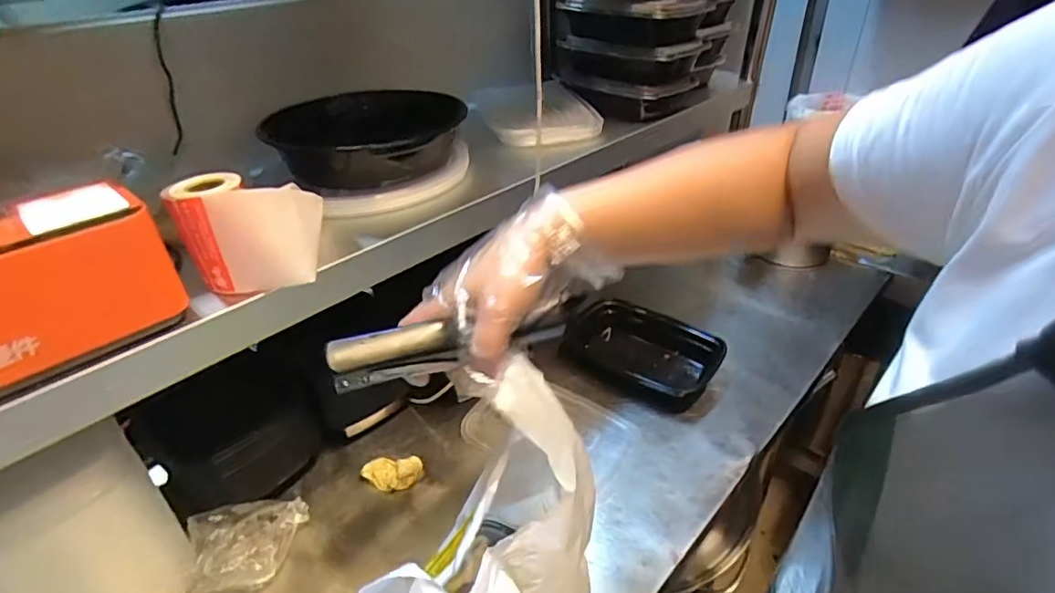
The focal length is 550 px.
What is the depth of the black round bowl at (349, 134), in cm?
67.0
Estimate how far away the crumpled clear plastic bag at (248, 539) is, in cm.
55.7
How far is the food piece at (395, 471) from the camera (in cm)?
64.2
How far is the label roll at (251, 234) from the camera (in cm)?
47.1
